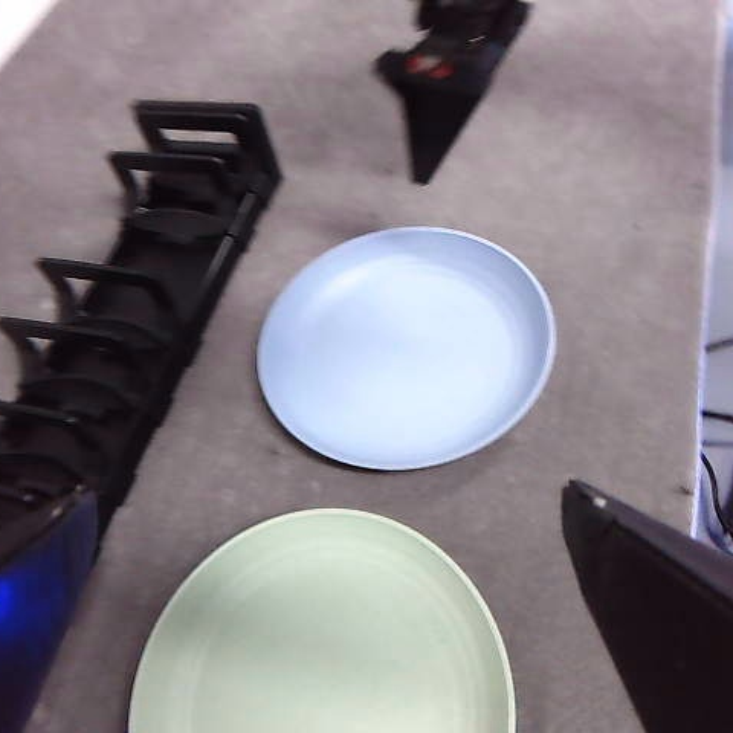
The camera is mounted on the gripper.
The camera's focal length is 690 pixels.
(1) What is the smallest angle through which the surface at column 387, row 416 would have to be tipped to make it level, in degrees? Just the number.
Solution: 1
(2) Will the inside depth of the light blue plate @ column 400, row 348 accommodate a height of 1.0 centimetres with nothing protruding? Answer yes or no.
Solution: Yes.
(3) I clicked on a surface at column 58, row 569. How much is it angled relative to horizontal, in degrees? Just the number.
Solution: 77
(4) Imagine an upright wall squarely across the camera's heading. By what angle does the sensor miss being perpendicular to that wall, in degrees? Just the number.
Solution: 34
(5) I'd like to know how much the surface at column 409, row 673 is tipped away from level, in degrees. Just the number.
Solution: 1
